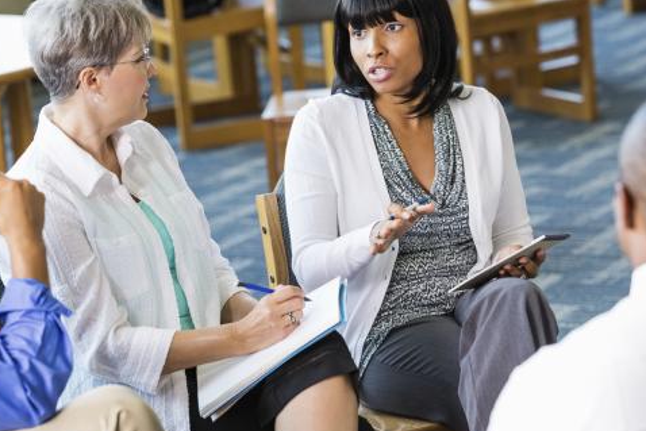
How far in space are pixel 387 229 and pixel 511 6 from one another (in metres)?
4.86

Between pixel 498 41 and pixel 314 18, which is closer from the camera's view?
pixel 314 18

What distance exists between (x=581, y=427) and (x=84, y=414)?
80 cm

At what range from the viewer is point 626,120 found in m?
8.76

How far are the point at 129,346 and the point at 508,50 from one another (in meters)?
6.32

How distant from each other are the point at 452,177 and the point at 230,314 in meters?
0.51

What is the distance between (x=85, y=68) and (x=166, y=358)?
1.58 ft

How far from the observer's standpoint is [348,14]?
410cm

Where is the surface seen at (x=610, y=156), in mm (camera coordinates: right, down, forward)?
(1034, -214, 8075)

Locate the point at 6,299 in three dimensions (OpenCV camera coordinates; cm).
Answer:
(-40, 11, 286)

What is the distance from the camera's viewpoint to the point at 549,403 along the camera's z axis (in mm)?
2306

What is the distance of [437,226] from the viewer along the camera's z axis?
3998 millimetres

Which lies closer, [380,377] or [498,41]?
[380,377]

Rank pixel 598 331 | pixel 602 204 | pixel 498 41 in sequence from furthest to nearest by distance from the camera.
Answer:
pixel 498 41
pixel 602 204
pixel 598 331

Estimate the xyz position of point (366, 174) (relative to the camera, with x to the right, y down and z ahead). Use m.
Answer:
(0.08, -0.07, 3.99)

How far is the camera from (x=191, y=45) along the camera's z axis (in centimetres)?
1215

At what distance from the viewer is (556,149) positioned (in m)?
8.32

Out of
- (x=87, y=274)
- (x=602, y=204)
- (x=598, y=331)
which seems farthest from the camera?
(x=602, y=204)

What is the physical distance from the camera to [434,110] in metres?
4.15

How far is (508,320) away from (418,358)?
27 centimetres

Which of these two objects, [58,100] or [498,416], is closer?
[498,416]

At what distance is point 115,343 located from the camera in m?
3.38

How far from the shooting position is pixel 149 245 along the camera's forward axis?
352 cm
